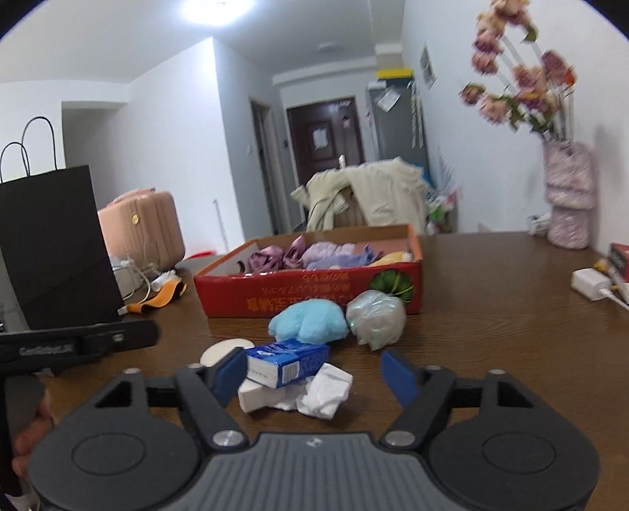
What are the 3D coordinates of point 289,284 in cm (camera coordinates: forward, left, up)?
(37.3, 3.5, -0.1)

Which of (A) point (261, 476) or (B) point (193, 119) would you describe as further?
(B) point (193, 119)

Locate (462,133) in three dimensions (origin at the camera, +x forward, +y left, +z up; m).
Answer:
(1.387, -0.846, 0.877)

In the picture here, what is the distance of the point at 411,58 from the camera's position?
2.21m

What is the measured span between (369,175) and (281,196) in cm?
321.2

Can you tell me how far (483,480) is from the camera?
37 millimetres

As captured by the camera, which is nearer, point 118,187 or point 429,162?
point 429,162

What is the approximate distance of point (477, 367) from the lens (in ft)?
0.79

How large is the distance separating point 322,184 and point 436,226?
1100 millimetres

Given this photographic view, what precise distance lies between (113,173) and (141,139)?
27.38 inches

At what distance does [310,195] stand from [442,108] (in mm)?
1326

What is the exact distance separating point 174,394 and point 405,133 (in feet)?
10.28

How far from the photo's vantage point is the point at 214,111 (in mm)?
2452

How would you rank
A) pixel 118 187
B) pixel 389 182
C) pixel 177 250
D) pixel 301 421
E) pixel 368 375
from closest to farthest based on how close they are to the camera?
pixel 301 421, pixel 368 375, pixel 177 250, pixel 389 182, pixel 118 187

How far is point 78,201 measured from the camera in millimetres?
399

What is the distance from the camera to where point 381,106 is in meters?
2.55

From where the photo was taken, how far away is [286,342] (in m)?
0.28

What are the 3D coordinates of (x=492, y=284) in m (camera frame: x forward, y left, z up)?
(0.389, -0.268, -0.001)

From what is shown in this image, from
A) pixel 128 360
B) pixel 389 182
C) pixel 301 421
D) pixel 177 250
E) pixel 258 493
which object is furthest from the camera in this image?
pixel 389 182

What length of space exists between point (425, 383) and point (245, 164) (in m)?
3.37

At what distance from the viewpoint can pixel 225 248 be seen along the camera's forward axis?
304.3cm

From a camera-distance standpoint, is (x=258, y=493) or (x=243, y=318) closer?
(x=258, y=493)

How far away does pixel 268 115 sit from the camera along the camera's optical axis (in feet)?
12.27
